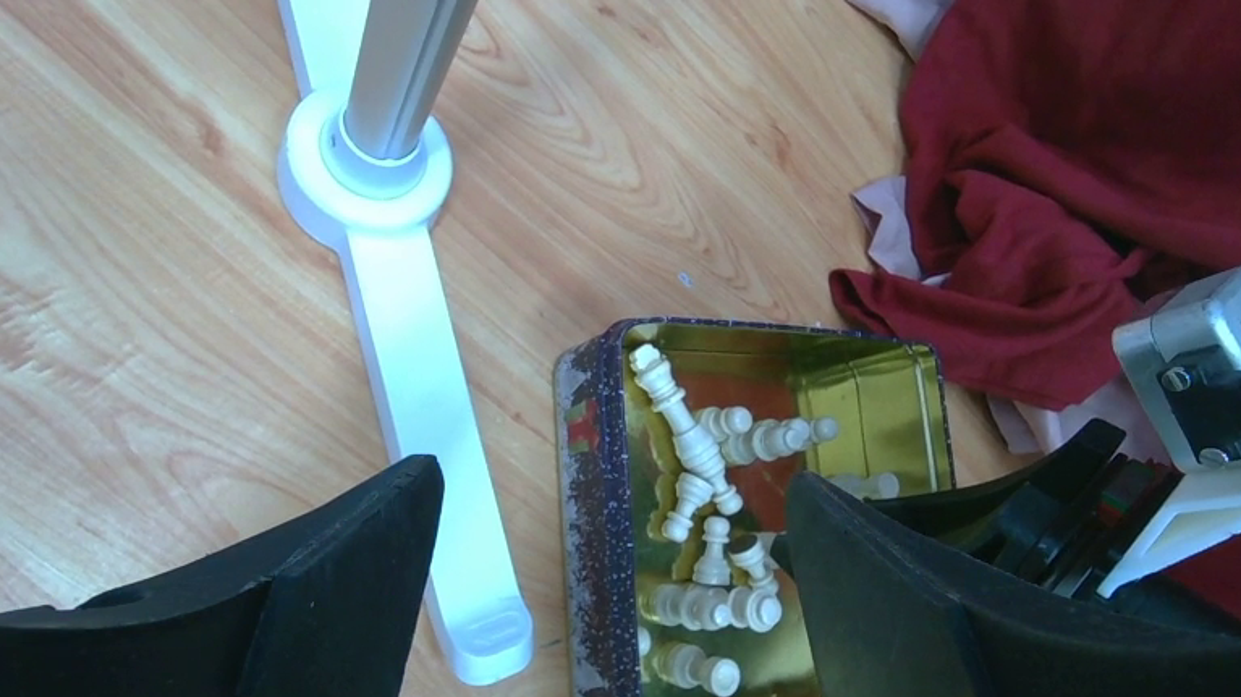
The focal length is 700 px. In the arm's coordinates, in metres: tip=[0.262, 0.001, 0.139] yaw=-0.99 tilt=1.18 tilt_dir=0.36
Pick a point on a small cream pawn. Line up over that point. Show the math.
Small cream pawn: at (694, 489)
Spot straight below the gripper: (465, 514)
Gap right in the image ≈ 0.095 m
Gap up in the image ≈ 0.015 m
Image right, in the arm's axes = (cos(yaw), sin(yaw)) = (cos(-0.99), sin(-0.99)) = (0.549, -0.836)
Image up, in the arm's axes = (-sin(yaw), cos(yaw)) = (0.836, 0.549)
Move = gap right × image right + gap up × image up = 0.095 × (0.549, -0.836) + 0.015 × (0.836, 0.549) = (0.065, -0.071) m
New position = tip + move = (0.262, 0.001) + (0.065, -0.071) = (0.327, -0.070) m
Distance to move = √(0.065² + (-0.071)²) = 0.096 m
Lined up already (within 0.02 m)? 0.096 ≥ 0.02, so no
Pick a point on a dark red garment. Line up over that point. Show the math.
Dark red garment: at (1094, 109)
Spot straight below the gripper: (465, 514)
Gap right in the image ≈ 0.322 m
Gap up in the image ≈ 0.237 m
Image right, in the arm's axes = (cos(yaw), sin(yaw)) = (cos(-0.99), sin(-0.99)) = (0.549, -0.836)
Image up, in the arm's axes = (-sin(yaw), cos(yaw)) = (0.836, 0.549)
Move = gap right × image right + gap up × image up = 0.322 × (0.549, -0.836) + 0.237 × (0.836, 0.549) = (0.375, -0.139) m
New position = tip + move = (0.262, 0.001) + (0.375, -0.139) = (0.637, -0.138) m
Distance to move = √(0.375² + (-0.139)²) = 0.400 m
Lined up already (within 0.02 m)? 0.400 ≥ 0.02, so no
